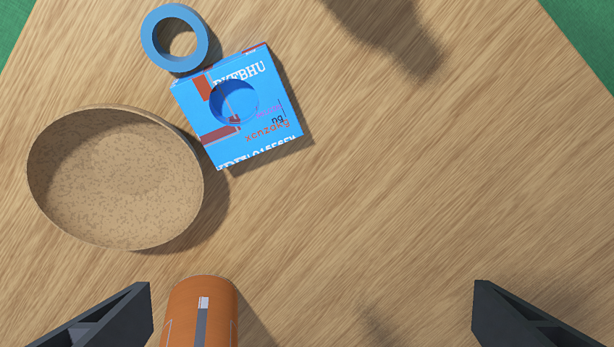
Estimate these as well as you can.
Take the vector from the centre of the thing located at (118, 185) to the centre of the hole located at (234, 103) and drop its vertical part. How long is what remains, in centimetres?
11
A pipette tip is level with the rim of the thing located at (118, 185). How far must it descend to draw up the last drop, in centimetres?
4
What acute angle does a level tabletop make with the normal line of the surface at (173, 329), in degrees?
0
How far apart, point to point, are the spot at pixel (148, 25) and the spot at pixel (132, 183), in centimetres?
15
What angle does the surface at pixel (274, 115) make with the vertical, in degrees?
90
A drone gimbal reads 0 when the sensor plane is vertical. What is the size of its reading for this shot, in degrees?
60
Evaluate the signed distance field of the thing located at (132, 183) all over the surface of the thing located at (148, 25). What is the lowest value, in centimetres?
3
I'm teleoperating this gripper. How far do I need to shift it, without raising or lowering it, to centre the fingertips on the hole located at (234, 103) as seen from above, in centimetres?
3
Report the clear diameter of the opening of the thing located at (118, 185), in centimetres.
13
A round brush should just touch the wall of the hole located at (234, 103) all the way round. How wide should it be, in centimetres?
4
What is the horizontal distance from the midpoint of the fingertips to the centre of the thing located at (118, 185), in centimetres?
14
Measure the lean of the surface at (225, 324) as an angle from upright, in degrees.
0
